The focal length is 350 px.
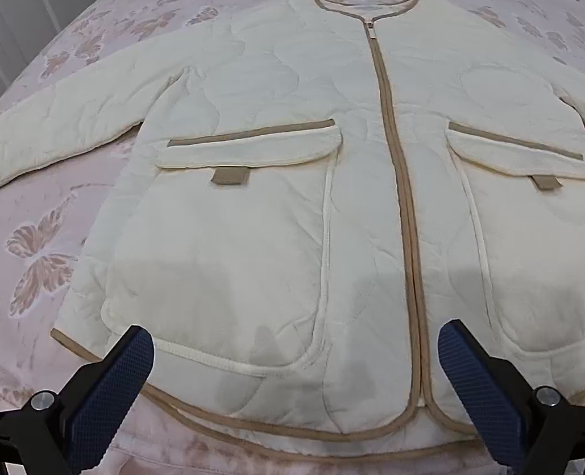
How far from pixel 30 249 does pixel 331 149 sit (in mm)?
307

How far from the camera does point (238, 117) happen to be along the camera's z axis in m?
0.33

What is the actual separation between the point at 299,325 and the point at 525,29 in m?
0.67

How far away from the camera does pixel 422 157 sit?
0.919ft

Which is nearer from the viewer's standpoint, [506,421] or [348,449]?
[506,421]

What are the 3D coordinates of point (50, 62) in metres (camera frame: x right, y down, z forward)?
(-0.472, -0.334, 0.497)

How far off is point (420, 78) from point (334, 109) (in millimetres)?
118

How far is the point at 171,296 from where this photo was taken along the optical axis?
22.1 centimetres

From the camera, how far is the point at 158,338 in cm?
21.2

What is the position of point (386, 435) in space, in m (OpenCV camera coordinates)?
(0.056, 0.119, 0.181)

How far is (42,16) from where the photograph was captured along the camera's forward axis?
39.26 inches

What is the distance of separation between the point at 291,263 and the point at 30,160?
1.153 feet

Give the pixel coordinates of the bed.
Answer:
(26, 273)

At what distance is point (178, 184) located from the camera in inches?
10.83

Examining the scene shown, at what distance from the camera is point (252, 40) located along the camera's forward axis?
40.6cm

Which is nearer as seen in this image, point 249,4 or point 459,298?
point 459,298

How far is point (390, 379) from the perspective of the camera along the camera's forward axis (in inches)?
7.57

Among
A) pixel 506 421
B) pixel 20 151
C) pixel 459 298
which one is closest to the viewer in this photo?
pixel 506 421

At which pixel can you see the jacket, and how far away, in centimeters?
[293, 171], 27.4 centimeters
